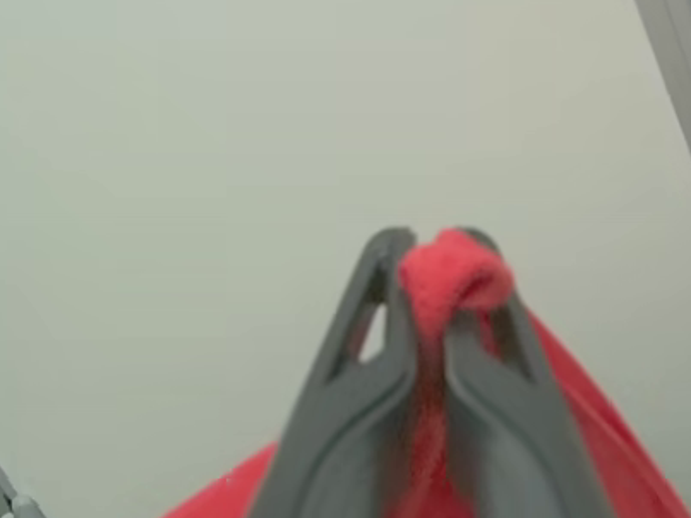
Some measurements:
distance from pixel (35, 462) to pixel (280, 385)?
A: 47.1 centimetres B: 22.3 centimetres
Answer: A
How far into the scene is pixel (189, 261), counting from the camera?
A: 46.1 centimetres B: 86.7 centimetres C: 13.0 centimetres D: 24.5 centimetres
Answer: B
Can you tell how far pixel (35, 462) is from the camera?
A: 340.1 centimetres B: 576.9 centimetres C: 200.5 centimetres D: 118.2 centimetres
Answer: D
